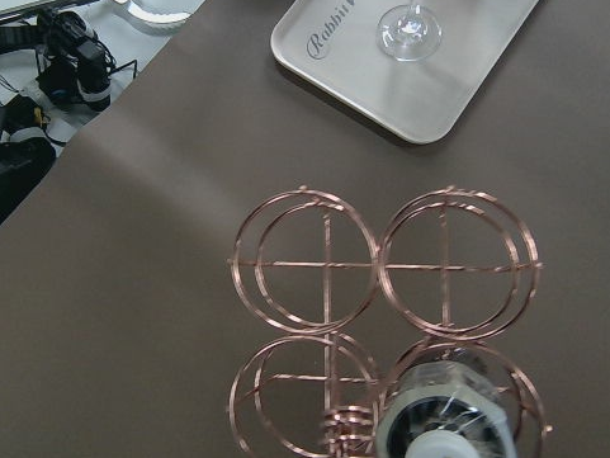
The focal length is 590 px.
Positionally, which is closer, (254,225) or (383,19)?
(254,225)

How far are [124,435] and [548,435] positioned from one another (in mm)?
388

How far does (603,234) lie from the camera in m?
0.579

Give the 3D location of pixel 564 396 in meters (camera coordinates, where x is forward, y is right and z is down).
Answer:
(0.545, 0.236, 0.152)

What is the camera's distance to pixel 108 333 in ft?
1.906

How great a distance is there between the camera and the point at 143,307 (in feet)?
1.919

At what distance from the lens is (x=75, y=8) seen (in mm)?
779

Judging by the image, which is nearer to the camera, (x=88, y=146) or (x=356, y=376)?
(x=356, y=376)

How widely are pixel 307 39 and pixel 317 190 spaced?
0.174 metres

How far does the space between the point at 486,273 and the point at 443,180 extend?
0.332ft

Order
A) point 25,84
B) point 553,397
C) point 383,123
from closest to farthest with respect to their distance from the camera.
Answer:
point 553,397 → point 383,123 → point 25,84

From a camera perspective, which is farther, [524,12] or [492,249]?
[524,12]

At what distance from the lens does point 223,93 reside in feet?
2.086

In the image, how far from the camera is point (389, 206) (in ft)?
1.956

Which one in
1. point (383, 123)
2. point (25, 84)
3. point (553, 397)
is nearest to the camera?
point (553, 397)

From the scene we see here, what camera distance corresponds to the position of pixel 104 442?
55.7 cm

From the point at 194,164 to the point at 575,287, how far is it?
0.396 m

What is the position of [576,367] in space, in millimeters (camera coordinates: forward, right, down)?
(550, 249, 127)

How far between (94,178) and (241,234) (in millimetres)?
171

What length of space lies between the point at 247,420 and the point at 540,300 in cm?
29.9

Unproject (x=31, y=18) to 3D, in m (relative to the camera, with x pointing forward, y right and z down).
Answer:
(0.768, -0.363, -0.279)

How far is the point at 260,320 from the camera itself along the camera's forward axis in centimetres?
57.8

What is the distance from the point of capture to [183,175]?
61.6cm
